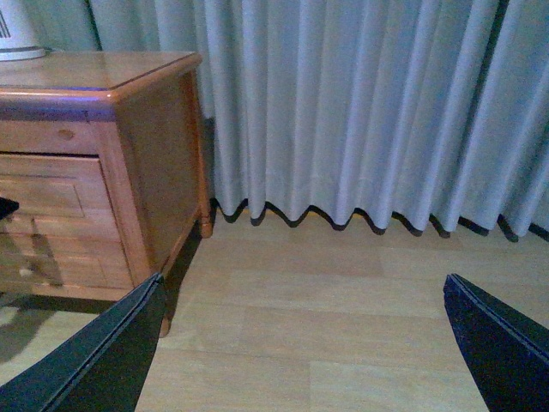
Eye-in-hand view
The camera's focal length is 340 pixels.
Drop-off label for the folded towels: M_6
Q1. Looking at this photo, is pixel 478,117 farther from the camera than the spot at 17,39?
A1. Yep.

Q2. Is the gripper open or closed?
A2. The gripper is open.

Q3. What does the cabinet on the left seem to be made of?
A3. Wood

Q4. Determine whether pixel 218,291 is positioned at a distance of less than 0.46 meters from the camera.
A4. Nope.

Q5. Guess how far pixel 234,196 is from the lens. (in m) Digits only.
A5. 1.063

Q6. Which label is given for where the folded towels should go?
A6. The folded towels should go to M_6.

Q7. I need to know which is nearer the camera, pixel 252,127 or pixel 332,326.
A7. pixel 332,326

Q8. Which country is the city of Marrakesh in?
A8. Morocco

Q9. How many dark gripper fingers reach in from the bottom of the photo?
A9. Two

